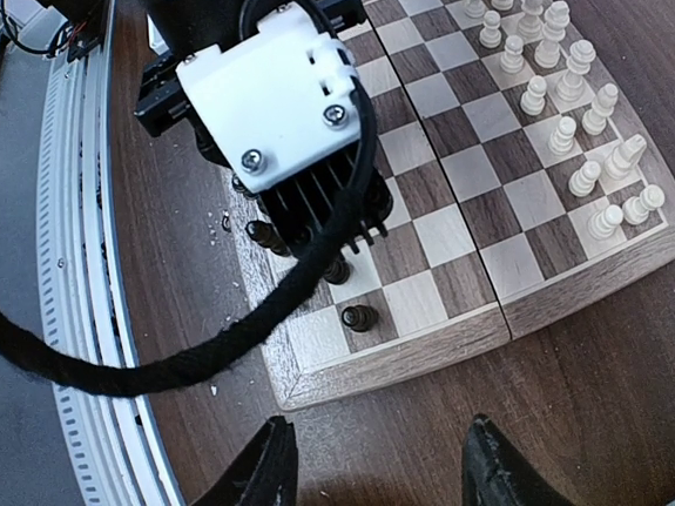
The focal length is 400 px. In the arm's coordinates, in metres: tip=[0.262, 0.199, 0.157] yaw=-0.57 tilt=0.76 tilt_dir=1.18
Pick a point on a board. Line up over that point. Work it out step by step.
Board: at (488, 256)
Spot straight below the gripper: (417, 386)
Gap right in the picture ≈ 0.045 m
Gap up in the picture ≈ 0.073 m
Picture right, in the arm's axes = (cos(yaw), sin(yaw)) = (cos(-0.57), sin(-0.57)) = (0.842, -0.540)
Picture up, in the arm's axes = (-sin(yaw), cos(yaw)) = (0.540, 0.842)
Move = gap right × picture right + gap up × picture up = 0.045 × (0.842, -0.540) + 0.073 × (0.540, 0.842) = (0.077, 0.037) m
Goal = tip + move = (0.262, 0.199) + (0.077, 0.037) = (0.339, 0.236) m
Length of the move = √(0.077² + 0.037²) = 0.085 m
Already lined up (within 0.02 m)? 0.085 ≥ 0.02, so no
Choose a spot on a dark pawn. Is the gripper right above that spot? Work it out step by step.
Dark pawn: at (360, 317)
Spot straight below the gripper: (417, 386)
Gap right in the picture ≈ -0.026 m
Gap up in the picture ≈ 0.041 m
Picture right, in the arm's axes = (cos(yaw), sin(yaw)) = (cos(-0.57), sin(-0.57)) = (0.842, -0.540)
Picture up, in the arm's axes = (-sin(yaw), cos(yaw)) = (0.540, 0.842)
Move = gap right × picture right + gap up × picture up = -0.026 × (0.842, -0.540) + 0.041 × (0.540, 0.842) = (0.000, 0.049) m
Goal = tip + move = (0.262, 0.199) + (0.000, 0.049) = (0.262, 0.248) m
Length of the move = √(0.000² + 0.049²) = 0.049 m
Lined up (within 0.02 m)? 0.049 ≥ 0.02, so no
